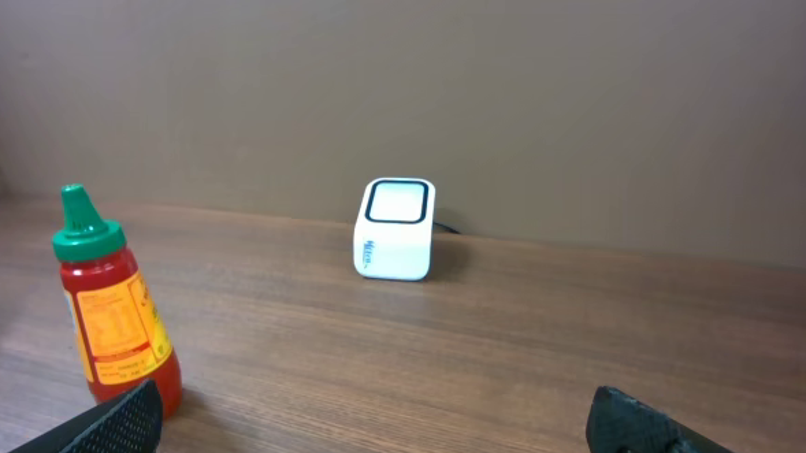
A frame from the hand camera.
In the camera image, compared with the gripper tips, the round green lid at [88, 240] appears higher.
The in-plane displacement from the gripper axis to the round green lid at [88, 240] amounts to 7.1 inches to the left and 1.6 inches down.
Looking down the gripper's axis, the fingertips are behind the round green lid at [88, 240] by 7.1 inches.
